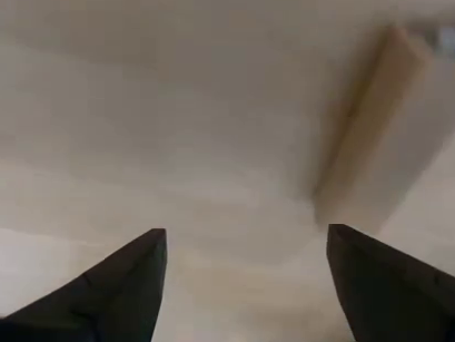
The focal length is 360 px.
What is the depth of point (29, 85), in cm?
9.8
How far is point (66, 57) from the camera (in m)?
0.092
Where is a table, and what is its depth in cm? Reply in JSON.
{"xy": [79, 119], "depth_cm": 10.8}
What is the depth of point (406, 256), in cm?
8.1
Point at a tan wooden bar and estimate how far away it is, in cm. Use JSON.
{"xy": [401, 119], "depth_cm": 9.6}
